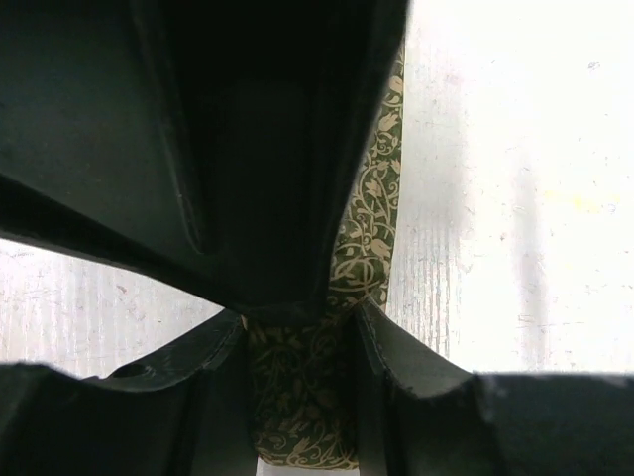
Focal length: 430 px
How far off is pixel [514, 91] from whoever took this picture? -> ~6.3 in
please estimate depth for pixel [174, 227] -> ~2.8 in
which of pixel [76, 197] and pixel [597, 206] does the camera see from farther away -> Pixel [597, 206]
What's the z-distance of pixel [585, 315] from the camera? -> ~6.0 in
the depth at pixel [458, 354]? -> ~6.0 in
